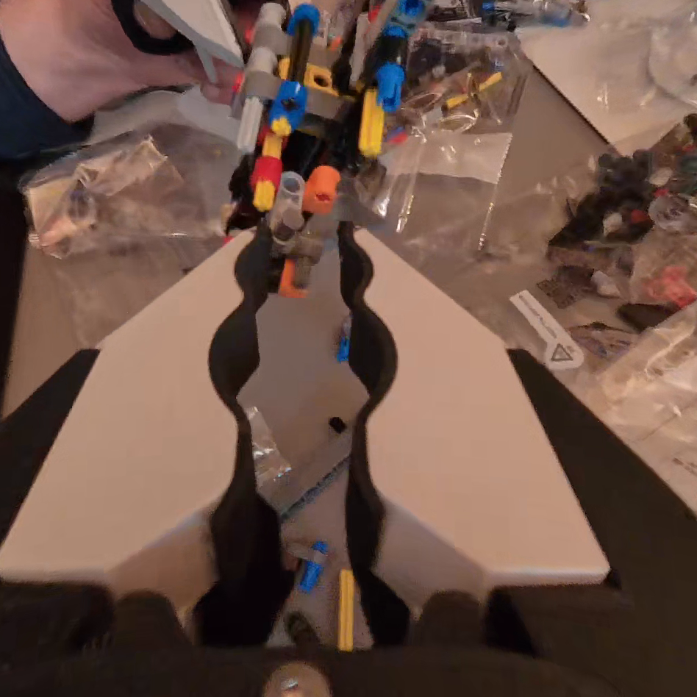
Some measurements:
Input: Range to the point at <6, 541>?
Output: 6.5 cm or so.
Input: How far do you reckon the assembly near <317, 104> is from the point at <528, 513>?
Output: About 11.0 cm, straight-line.
Input: how far between the point at <457, 246> and the point at <124, 54>
Output: Straight line: 19.4 cm.
Input: distance from camera to the assembly near <317, 104>?
Output: Approximately 14.3 cm.
